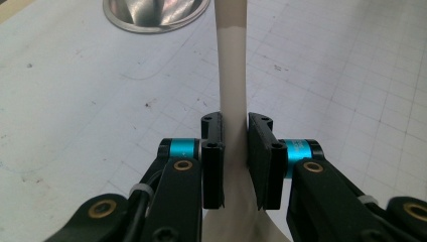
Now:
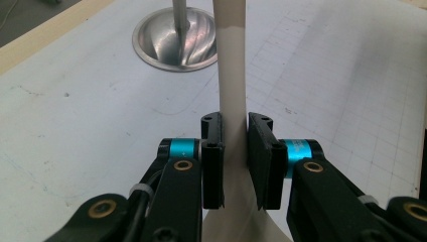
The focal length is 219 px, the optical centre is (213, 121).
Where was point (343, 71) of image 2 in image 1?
[346, 20]
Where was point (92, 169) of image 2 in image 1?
[52, 142]
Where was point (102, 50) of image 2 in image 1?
[70, 18]
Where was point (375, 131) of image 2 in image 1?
[384, 85]
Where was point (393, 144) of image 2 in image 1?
[408, 99]
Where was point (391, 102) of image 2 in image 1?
[406, 51]
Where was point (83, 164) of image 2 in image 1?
[43, 137]
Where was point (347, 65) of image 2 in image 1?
[352, 12]
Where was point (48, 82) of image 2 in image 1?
[11, 53]
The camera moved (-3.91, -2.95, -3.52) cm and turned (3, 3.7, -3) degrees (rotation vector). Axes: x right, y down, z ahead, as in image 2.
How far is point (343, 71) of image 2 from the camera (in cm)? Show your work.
Same point in image 1: (346, 20)
Lens distortion: small
Corrected for the turn = (346, 20) rotated by (-3, -3.7, 3) degrees = (329, 43)
Shift in y = 43 - 71 = -28 px
Pixels from centre = 43 - 121 = -78 px
Depth = (focal length * move down - pixels from centre * move ahead) / shift = (219 * (-2.95) - (-78) * (-3.52)) / (-28) = (-646.05 - 274.56) / (-28) = -920.61 / (-28) = 32.9 cm
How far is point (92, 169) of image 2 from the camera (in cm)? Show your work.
Same point in image 1: (52, 142)
Lens distortion: small
Corrected for the turn = (52, 142) rotated by (-3, -3.7, 3) degrees = (27, 146)
Shift in x = 27 - 92 = -65 px
Pixels from centre = 27 - 213 = -186 px
Depth = (focal length * move right - pixels from centre * move ahead) / shift = (219 * (-3.91) - (-186) * (-3.52)) / (-65) = (-856.29 - 654.72) / (-65) = -1511.01 / (-65) = 23.2 cm
